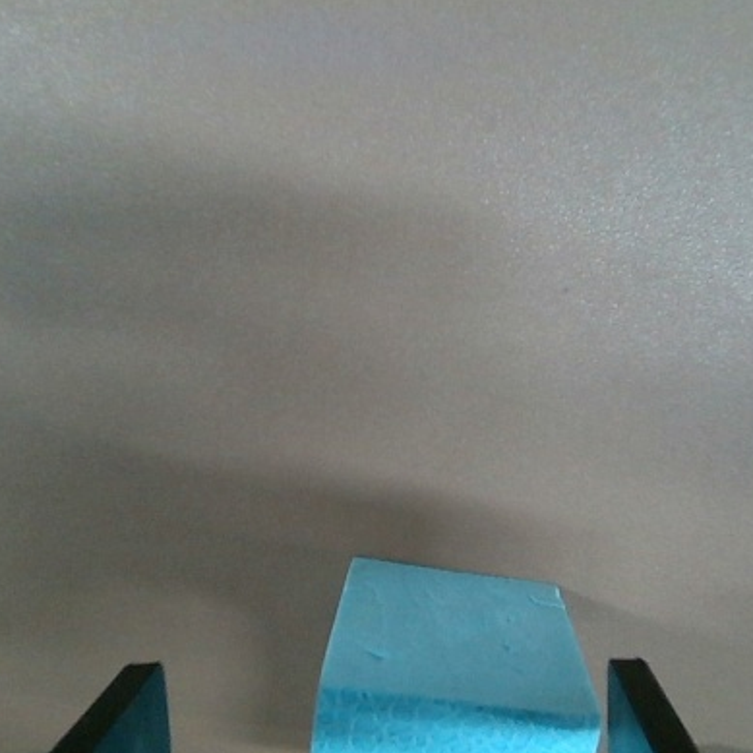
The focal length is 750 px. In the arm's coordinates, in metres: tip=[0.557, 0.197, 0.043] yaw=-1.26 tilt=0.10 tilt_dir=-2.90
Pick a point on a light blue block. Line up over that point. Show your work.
Light blue block: at (457, 728)
Going straight down, the gripper lands at: (389, 670)
Gap right in the picture ≈ 0.015 m
Gap up in the picture ≈ -0.004 m
Picture right, in the arm's axes = (cos(yaw), sin(yaw)) = (cos(-1.26), sin(-1.26)) = (0.306, -0.952)
Picture up, in the arm's axes = (-sin(yaw), cos(yaw)) = (0.952, 0.306)
Move = gap right * picture right + gap up * picture up = 0.015 * (0.306, -0.952) + (-0.004) * (0.952, 0.306) = (0.001, -0.016) m
Target = tip + move = (0.557, 0.197) + (0.001, -0.016) = (0.558, 0.181) m
Length of the move = sqrt(0.001^2 + (-0.016)^2) = 0.016 m
Lined up already (within 0.02 m)? 0.016 < 0.02, so yes
